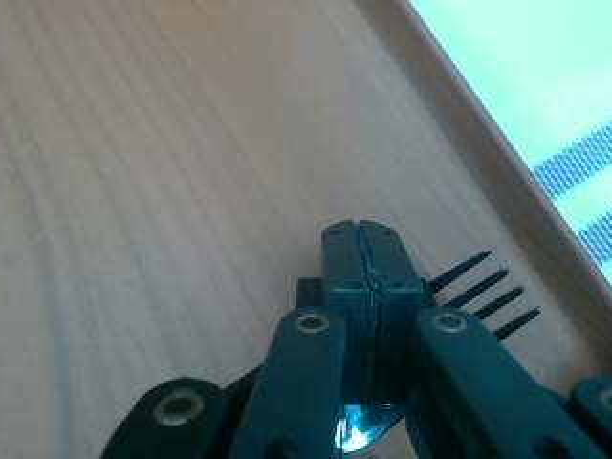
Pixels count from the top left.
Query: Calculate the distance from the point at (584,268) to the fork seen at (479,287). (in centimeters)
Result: 2.9 cm.
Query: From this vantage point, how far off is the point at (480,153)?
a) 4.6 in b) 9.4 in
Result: a
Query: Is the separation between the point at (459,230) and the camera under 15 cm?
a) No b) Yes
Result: b
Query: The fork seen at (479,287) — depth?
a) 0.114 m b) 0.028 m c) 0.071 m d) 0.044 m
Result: a
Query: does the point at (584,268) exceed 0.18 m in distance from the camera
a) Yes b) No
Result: b
